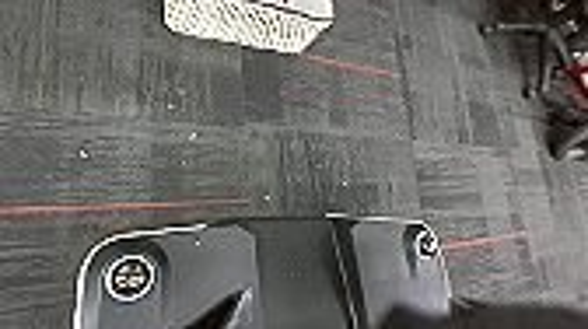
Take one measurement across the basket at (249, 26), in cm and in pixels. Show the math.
Actual size ≈ 41.7 cm
Opposite edges: (166, 26), (330, 26)
Size in pixels = 330 - 166 = 164 px
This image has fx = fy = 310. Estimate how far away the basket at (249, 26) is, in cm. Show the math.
Depth = focal length × actual size / size in pixels = 310 × 41.7 / 164 = 78.8 cm
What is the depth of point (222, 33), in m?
0.811
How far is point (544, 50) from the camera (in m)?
1.587
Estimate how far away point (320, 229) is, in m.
0.609
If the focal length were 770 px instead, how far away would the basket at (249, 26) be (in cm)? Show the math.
Depth = focal length × actual size / size in pixels = 770 × 41.7 / 164 = 195.8 cm
